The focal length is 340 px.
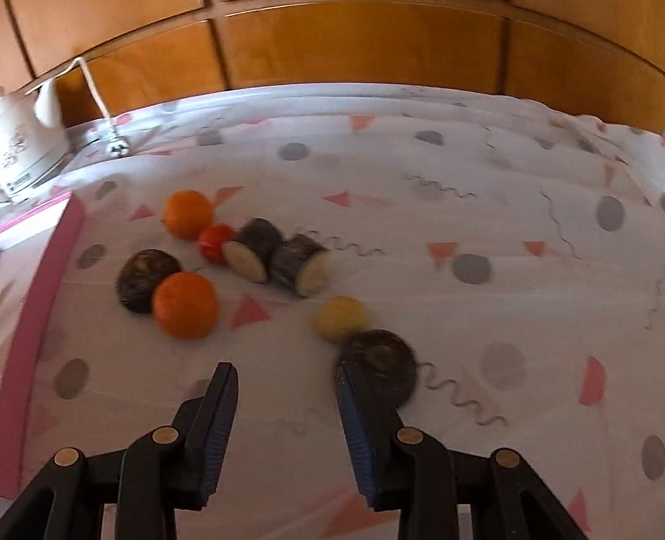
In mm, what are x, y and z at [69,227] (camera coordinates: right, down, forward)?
(-249, -44, 247)

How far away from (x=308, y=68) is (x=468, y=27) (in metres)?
0.23

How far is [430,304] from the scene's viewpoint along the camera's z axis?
20.2 cm

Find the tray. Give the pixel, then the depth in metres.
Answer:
(37, 316), 0.178 metres

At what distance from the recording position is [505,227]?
0.25 metres

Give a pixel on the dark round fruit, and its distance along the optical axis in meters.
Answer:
(379, 374), 0.151 meters

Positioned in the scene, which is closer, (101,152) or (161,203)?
(161,203)

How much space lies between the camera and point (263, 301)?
0.681 ft

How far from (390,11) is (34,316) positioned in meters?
0.50

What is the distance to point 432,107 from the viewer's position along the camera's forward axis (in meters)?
0.37

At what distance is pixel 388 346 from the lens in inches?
6.39

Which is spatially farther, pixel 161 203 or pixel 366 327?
pixel 161 203

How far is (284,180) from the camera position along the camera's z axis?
0.969 feet

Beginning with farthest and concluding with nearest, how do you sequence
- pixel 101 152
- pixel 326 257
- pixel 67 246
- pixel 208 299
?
1. pixel 101 152
2. pixel 67 246
3. pixel 326 257
4. pixel 208 299

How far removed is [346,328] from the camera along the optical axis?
177 mm

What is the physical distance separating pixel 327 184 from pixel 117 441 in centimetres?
25.2

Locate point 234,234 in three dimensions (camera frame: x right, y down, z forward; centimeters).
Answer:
(-6.3, -2.4, 21.1)

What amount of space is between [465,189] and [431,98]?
0.611 ft

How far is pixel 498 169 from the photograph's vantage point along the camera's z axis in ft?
0.92
